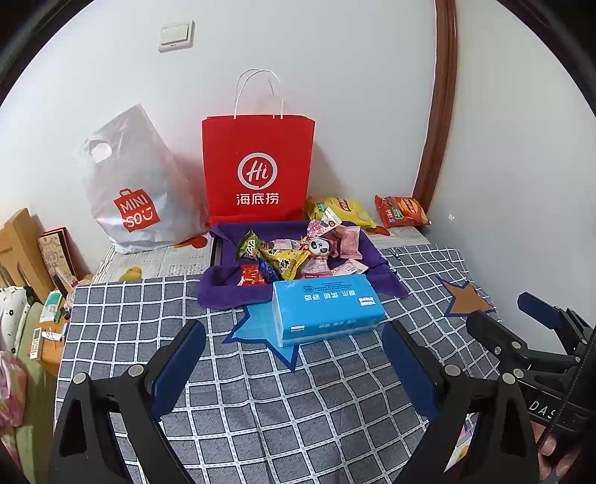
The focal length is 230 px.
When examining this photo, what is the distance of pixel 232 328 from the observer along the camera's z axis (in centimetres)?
33.1

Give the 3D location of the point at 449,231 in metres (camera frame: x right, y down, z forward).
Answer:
(0.526, -0.093, 0.640)

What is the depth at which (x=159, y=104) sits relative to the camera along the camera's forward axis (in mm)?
396

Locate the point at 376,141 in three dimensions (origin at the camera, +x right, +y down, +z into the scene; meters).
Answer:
(0.253, -0.358, 0.601)

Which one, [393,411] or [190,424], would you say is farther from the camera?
[393,411]

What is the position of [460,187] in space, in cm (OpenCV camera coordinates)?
(53.3, -22.7, 56.4)

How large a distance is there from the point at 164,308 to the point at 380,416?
370 millimetres

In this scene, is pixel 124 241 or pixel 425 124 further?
pixel 425 124

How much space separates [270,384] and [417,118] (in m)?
0.822

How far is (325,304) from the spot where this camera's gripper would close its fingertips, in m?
0.191

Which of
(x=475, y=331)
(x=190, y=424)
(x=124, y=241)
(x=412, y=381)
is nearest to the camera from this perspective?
(x=412, y=381)

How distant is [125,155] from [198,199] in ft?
0.717

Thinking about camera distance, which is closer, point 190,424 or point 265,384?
point 190,424

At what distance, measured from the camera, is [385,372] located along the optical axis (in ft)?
0.932

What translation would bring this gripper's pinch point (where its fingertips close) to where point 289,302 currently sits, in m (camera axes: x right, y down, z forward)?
(-0.006, 0.026, 0.181)

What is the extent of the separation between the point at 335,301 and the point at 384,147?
0.555 metres

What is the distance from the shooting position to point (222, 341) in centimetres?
31.2

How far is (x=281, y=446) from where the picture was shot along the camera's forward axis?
20.1 centimetres

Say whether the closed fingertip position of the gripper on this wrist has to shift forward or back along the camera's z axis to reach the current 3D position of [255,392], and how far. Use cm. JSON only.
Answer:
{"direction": "forward", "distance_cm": 12.5}

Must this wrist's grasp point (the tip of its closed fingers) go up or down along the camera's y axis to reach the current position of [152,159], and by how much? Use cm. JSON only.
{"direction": "up", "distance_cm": 21.9}

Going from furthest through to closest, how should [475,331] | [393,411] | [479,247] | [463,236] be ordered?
[463,236] > [479,247] > [393,411] > [475,331]

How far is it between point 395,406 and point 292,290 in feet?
0.744

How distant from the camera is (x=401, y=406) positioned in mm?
243

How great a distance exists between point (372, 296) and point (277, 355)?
0.167 m

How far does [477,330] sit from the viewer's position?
111 millimetres

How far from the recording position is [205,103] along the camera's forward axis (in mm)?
435

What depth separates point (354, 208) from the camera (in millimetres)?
618
